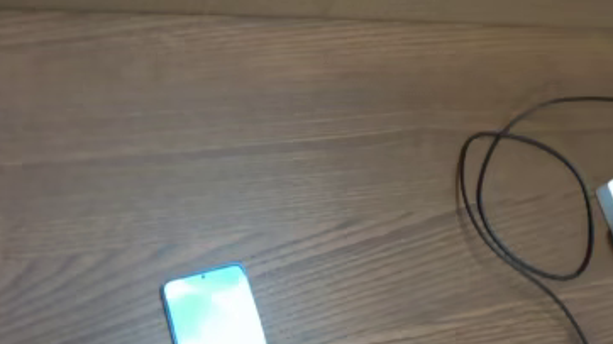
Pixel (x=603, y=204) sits 27.1 in from the camera.
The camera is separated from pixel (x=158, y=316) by 19.1 in.
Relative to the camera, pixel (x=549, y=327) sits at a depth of 23.6 in.
